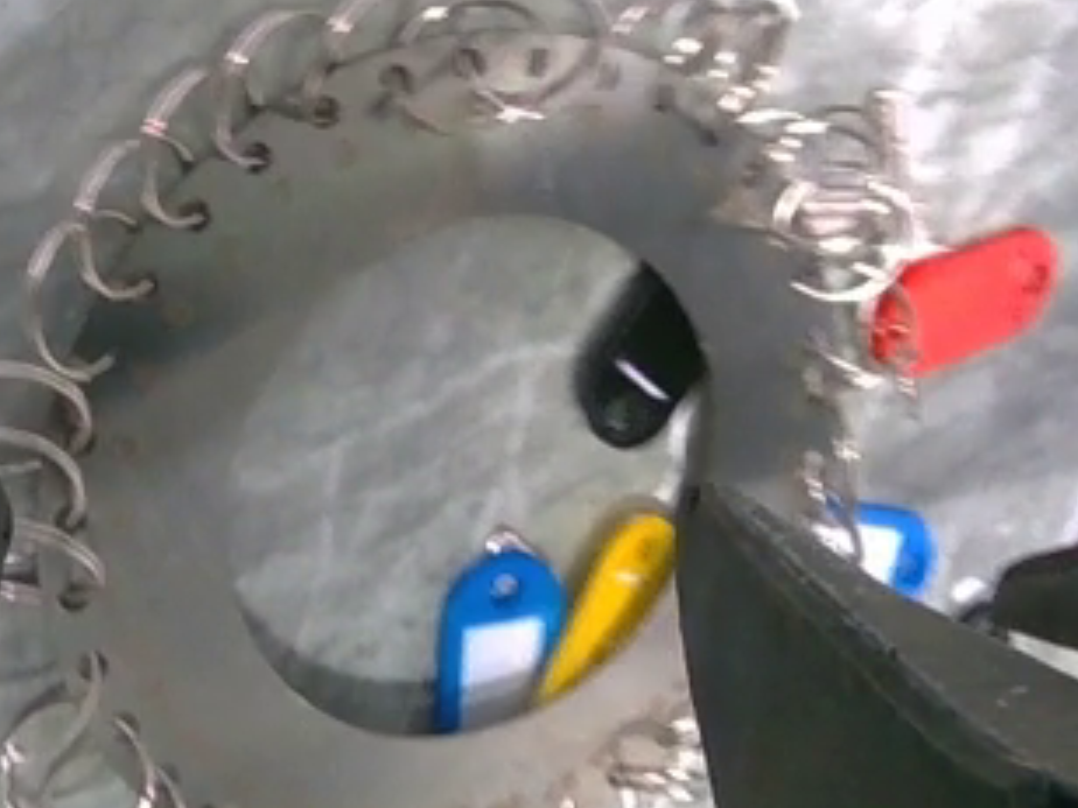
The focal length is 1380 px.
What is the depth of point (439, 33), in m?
0.196
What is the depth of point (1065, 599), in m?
0.231
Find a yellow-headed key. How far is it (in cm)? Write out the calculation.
Position in the image: (628, 575)
Opposite edges: (572, 686), (660, 510)
Size in the image = √((660 - 572)² + (686 - 510)²) = 197 px
Actual size ≈ 3.4 cm
Distance from the camera = focal length · actual size / size in the image = 1380 · 3.4 / 197 = 23.8 cm
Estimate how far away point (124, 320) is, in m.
0.188
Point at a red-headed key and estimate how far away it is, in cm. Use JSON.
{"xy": [971, 295], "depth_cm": 25.8}
